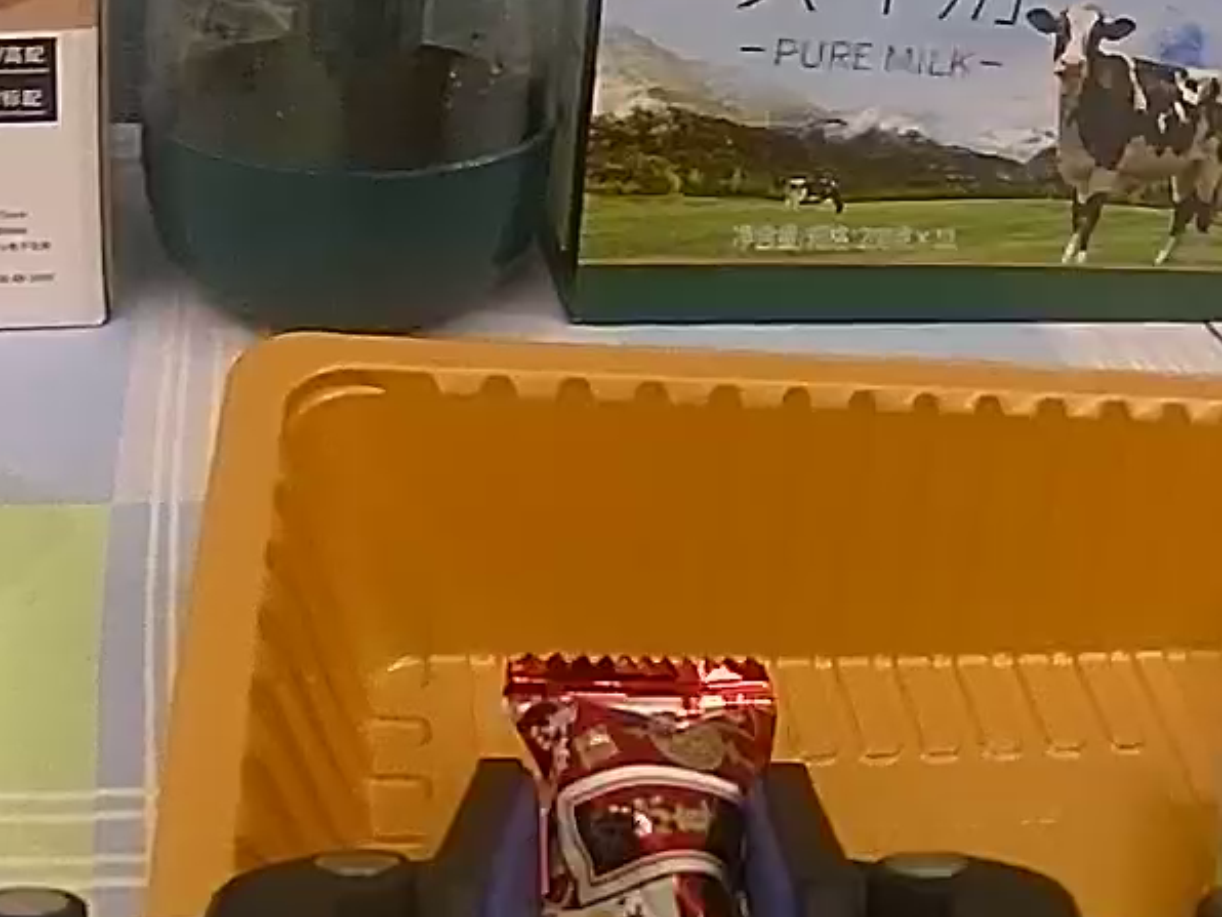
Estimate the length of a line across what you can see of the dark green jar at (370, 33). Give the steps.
Actual size ~ 11.5 cm
Endpoints: (147, 23), (552, 42)
Size in the image = sqrt((552 - 147)**2 + (42 - 23)**2) = 405 px
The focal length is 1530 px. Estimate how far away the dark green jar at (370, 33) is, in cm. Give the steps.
Depth = focal length * actual size / size in the image = 1530 * 11.5 / 405 = 43.4 cm
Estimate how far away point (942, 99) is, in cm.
46.1
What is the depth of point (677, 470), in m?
0.32
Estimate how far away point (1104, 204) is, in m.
0.49
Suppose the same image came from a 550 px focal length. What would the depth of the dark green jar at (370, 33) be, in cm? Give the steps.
Depth = focal length * actual size / size in the image = 550 * 11.5 / 405 = 15.6 cm
